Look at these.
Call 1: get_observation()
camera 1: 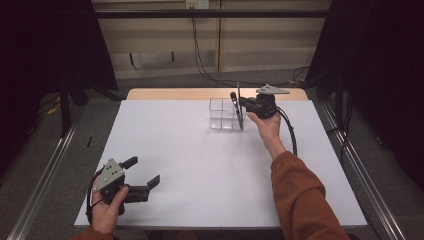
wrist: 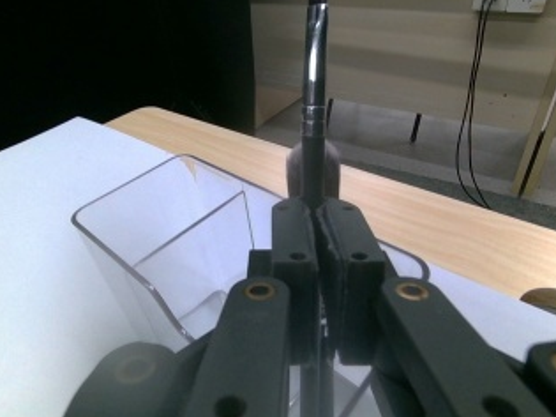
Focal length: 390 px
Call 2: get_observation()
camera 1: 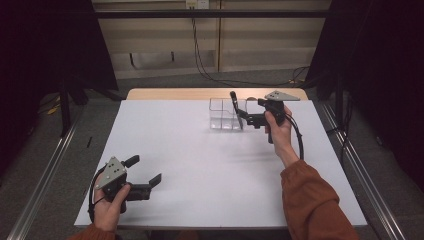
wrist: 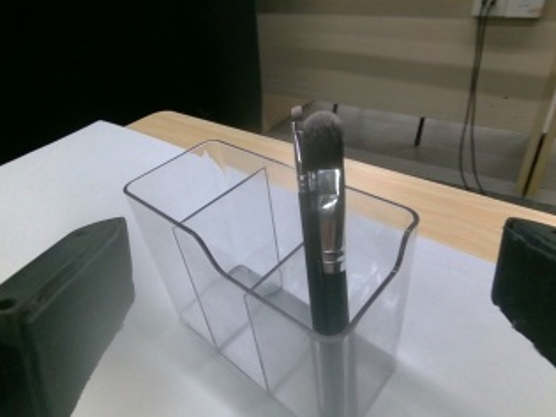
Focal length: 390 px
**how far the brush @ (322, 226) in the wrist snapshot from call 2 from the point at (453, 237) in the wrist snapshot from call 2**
approximately 0.187 meters

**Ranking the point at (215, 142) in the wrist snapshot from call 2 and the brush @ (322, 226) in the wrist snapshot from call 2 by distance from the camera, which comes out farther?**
the point at (215, 142) in the wrist snapshot from call 2

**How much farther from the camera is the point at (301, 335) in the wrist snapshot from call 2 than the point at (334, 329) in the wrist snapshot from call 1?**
0.050 meters

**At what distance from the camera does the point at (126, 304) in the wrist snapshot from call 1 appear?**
approximately 0.173 meters

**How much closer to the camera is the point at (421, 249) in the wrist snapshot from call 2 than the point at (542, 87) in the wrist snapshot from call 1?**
0.811 meters

